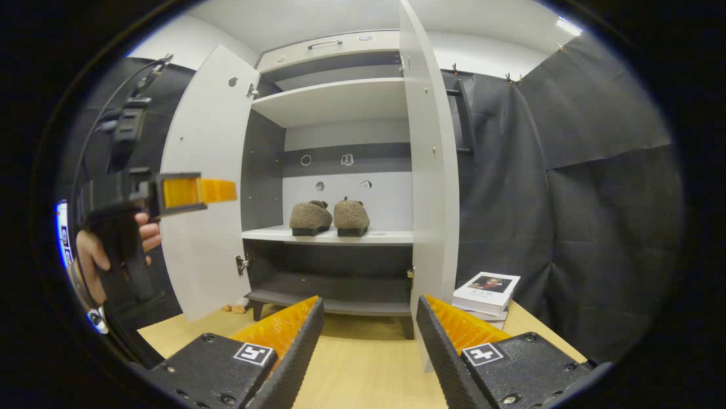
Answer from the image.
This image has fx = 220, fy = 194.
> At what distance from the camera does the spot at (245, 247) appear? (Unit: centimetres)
51.7 cm
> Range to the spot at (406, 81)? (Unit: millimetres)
409 mm
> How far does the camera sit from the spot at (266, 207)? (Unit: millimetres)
665 mm
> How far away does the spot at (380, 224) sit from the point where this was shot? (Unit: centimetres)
73.7 cm
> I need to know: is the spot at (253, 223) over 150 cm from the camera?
no
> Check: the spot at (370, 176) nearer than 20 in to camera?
no
